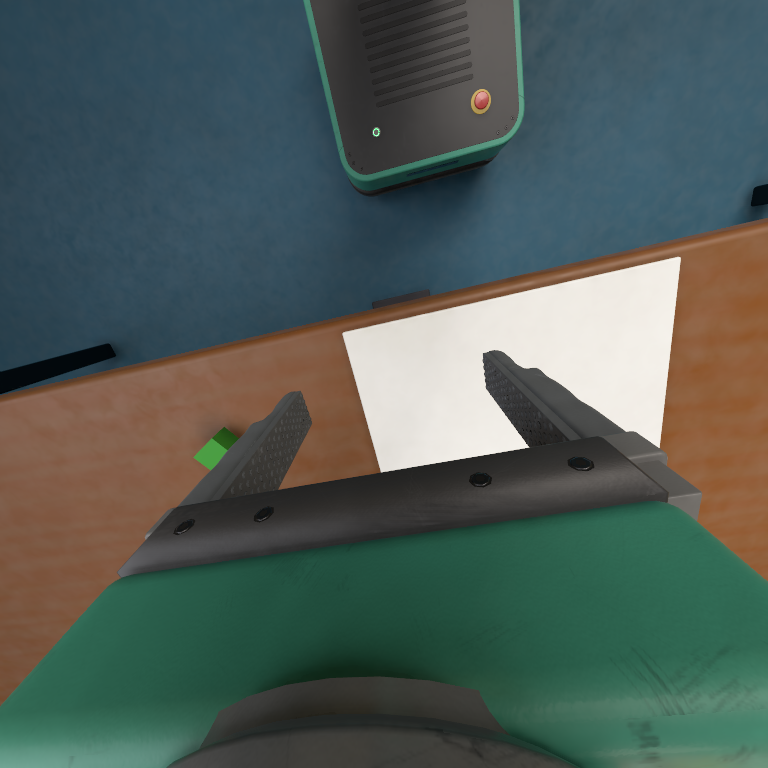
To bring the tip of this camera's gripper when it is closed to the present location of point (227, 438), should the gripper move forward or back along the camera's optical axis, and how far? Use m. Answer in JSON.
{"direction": "forward", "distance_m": 0.268}

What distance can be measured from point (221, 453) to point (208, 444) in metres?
0.022

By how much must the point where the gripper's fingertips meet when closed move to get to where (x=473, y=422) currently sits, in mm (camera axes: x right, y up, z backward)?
(126, -53, -258)

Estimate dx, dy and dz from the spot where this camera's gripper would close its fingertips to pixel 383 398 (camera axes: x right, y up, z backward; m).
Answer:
(-0.006, -0.017, -0.248)

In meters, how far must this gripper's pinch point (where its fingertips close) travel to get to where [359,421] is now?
0.278

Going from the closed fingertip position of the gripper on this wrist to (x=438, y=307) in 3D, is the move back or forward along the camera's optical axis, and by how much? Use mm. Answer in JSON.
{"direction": "forward", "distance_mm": 206}

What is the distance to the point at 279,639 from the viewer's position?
44 mm

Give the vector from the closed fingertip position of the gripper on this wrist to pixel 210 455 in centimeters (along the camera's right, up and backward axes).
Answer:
(-26.0, -10.1, -25.7)

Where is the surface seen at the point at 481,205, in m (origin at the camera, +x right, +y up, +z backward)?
(0.331, 0.605, -1.025)

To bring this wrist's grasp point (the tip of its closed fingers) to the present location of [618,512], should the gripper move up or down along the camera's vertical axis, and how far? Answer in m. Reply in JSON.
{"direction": "down", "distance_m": 0.018}

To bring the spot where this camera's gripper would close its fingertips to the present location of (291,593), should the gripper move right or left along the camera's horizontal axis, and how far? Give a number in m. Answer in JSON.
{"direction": "left", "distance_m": 0.021}

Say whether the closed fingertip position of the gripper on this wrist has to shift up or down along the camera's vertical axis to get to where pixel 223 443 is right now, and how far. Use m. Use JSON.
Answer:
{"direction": "down", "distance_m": 0.083}

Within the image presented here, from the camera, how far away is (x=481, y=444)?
457 millimetres

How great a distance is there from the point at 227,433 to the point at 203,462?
0.170 ft

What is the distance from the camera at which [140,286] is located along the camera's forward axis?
3.774 ft

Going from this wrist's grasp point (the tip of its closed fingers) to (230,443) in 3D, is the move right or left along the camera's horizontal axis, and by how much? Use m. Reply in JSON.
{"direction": "left", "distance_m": 0.235}

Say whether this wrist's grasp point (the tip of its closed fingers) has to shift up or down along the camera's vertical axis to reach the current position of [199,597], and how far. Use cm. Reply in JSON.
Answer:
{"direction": "down", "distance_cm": 3.4}

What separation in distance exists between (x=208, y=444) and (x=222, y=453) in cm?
2.3

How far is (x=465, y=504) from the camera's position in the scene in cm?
6.0

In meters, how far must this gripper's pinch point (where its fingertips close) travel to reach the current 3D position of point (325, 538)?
0.129
